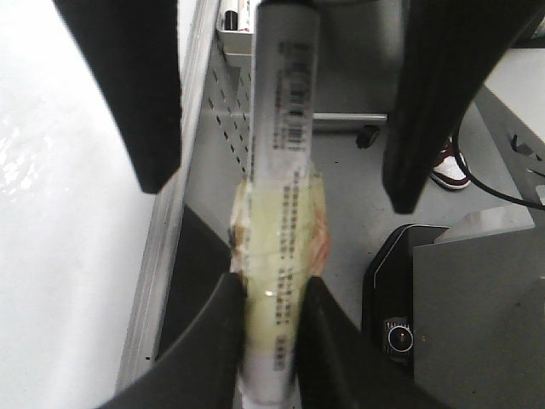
- Tell me the distance from the viewpoint to the spot at pixel (352, 117).
- about 119.7 cm
- Estimate the camera's range to the spot at pixel (99, 82).
- about 8.9 cm
- Need to know the nearer one: the spot at pixel (522, 386) or the spot at pixel (366, 144).
- the spot at pixel (522, 386)
- From where this photo was taken, how far away is the spot at pixel (2, 340)?
- about 21.2 cm
- How far away from the viewer does the spot at pixel (320, 129) sit?
- about 124.8 cm
